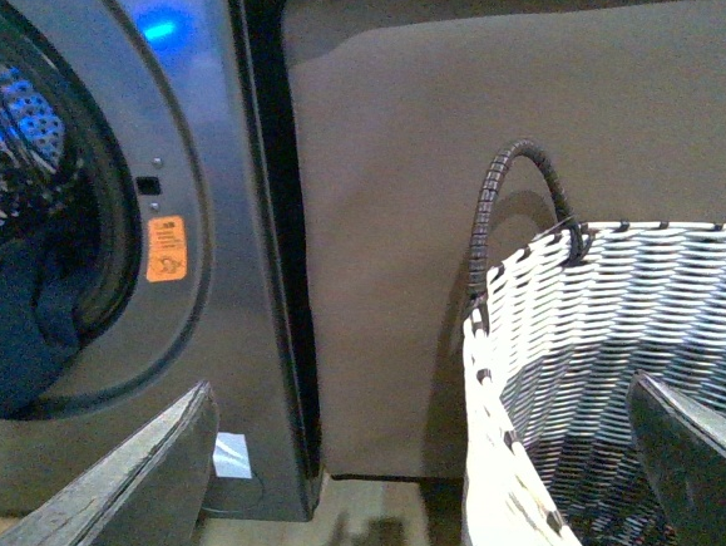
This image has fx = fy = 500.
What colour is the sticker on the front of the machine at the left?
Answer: The sticker is orange.
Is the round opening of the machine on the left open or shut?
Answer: The round opening is open.
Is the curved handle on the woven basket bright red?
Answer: No, it's dark brown or black.
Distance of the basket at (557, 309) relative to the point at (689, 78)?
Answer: I'd say 0.162 m.
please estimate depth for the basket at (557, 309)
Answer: I'd say 0.352 m.
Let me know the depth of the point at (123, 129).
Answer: I'd say 0.325 m.
